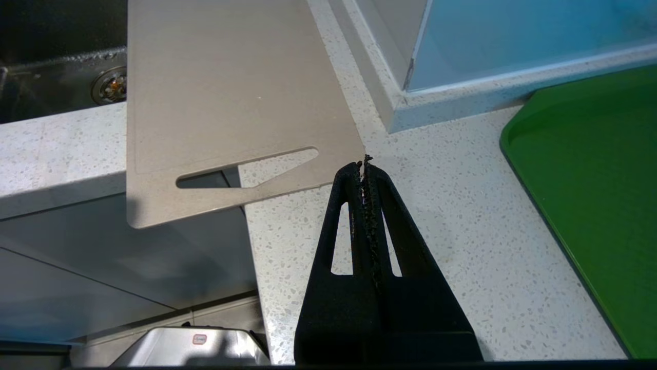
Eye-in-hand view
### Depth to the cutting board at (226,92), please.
~40.0 centimeters

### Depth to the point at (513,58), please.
~34.3 centimeters

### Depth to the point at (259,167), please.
~35.9 centimeters

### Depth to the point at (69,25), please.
~69.3 centimeters

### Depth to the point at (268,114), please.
~38.5 centimeters

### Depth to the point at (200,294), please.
~95.9 centimeters

